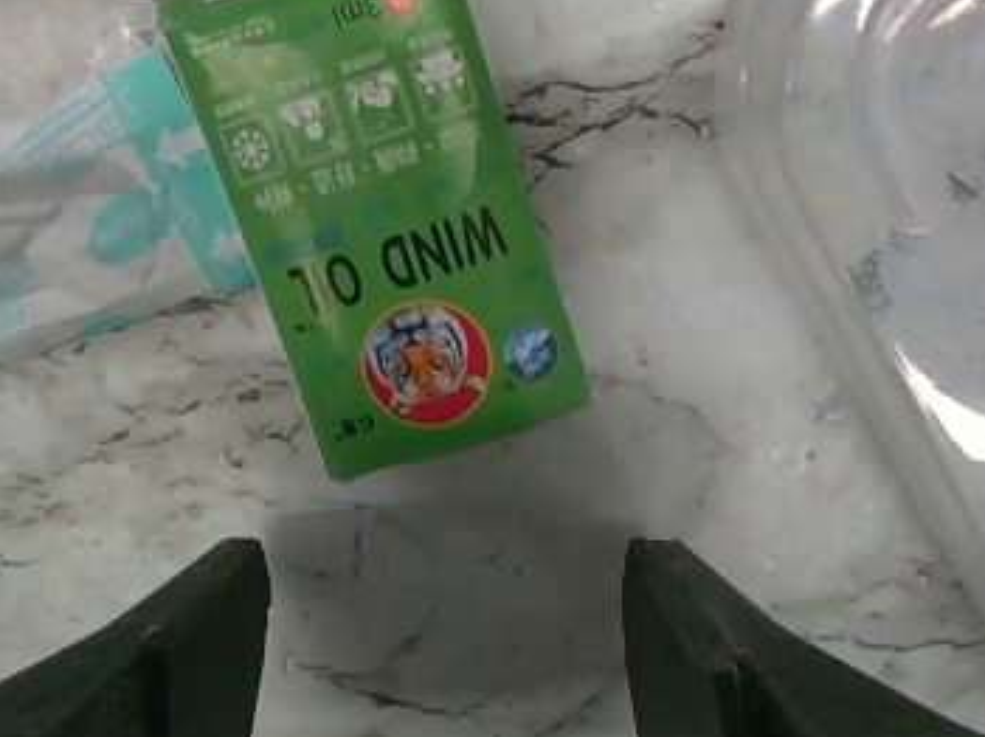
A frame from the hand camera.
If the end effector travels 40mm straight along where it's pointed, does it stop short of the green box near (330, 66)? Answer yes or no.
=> No.
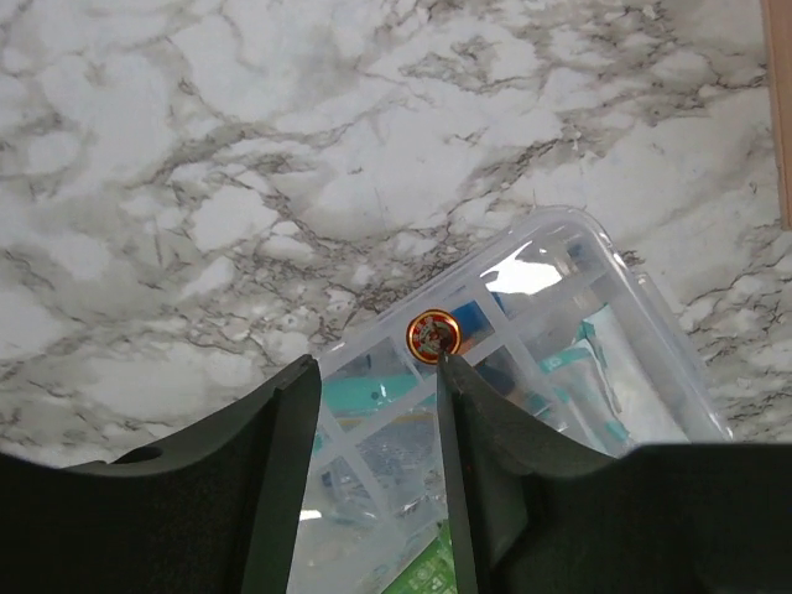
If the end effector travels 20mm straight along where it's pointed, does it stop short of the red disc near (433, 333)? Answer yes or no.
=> Yes.
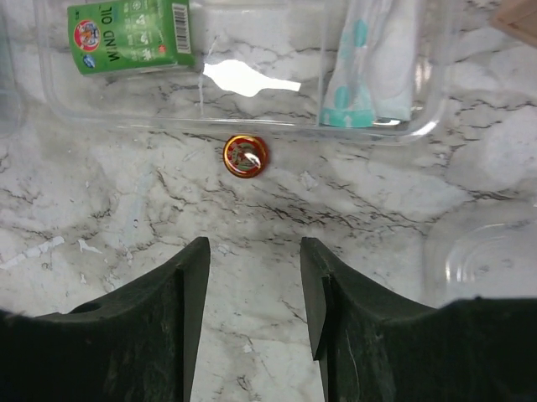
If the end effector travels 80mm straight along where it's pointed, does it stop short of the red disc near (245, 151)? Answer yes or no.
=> No.
